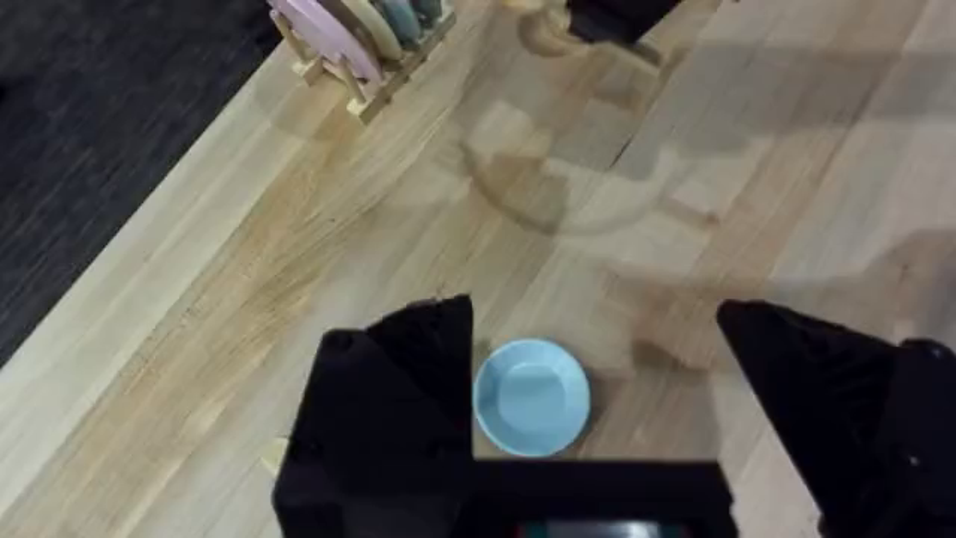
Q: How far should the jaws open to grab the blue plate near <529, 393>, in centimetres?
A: Best guess: 7.7 centimetres.
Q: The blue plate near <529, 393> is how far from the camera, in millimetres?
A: It's 377 millimetres away.
